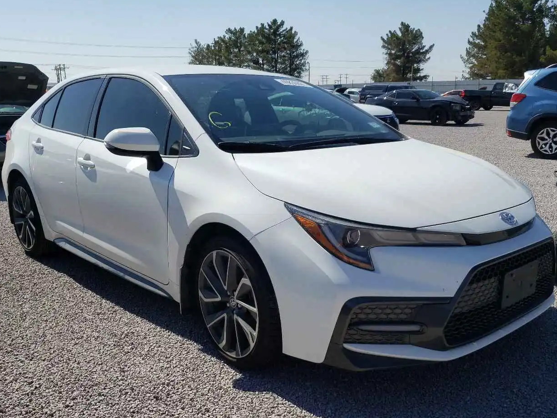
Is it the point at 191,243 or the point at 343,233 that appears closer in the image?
the point at 343,233

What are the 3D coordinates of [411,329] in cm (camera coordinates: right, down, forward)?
(59, 53, 258)

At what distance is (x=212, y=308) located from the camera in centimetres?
327

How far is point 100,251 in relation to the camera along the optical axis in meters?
4.08

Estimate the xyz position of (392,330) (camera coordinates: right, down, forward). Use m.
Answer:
(0.50, 0.54, 2.59)

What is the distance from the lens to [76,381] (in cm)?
311

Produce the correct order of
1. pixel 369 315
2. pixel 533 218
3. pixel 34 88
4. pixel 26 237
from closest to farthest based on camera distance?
pixel 369 315 → pixel 533 218 → pixel 26 237 → pixel 34 88

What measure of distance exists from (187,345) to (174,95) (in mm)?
1492

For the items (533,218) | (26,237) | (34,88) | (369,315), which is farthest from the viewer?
(34,88)

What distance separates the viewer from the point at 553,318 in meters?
3.70

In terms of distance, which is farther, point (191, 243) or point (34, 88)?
point (34, 88)

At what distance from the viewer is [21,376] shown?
3.17m

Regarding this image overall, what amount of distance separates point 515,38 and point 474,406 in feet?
227

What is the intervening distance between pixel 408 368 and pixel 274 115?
1.74 m

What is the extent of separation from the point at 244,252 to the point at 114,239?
4.28 ft

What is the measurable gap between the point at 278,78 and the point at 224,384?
2.26 m

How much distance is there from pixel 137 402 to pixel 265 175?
4.18ft

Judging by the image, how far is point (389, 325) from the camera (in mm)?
2594

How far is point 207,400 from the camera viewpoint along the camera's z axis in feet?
9.46

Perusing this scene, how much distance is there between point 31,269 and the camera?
16.4ft

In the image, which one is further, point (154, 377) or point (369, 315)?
point (154, 377)

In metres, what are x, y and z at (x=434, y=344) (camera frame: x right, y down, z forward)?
(0.70, 0.60, 2.61)

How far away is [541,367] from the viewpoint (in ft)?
10.1
